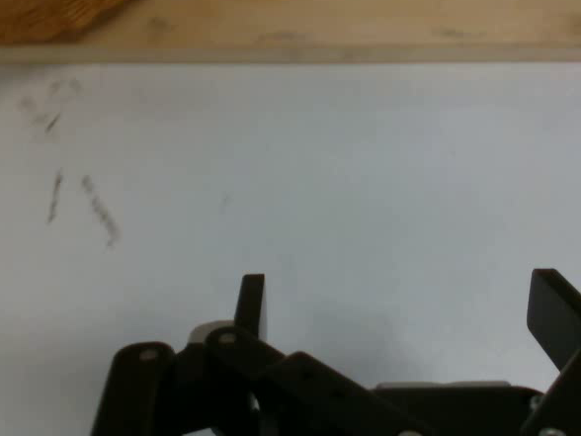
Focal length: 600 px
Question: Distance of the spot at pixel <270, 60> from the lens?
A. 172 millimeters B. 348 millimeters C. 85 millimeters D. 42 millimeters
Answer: B.

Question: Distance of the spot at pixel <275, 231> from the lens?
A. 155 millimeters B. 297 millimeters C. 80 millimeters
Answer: B.

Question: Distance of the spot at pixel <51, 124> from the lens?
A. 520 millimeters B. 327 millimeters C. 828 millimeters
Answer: B.

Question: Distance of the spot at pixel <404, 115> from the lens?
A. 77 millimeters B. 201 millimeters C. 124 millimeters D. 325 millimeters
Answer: D.

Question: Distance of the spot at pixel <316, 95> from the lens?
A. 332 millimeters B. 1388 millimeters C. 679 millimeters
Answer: A.

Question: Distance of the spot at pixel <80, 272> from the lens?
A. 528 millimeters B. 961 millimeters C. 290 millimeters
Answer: C.

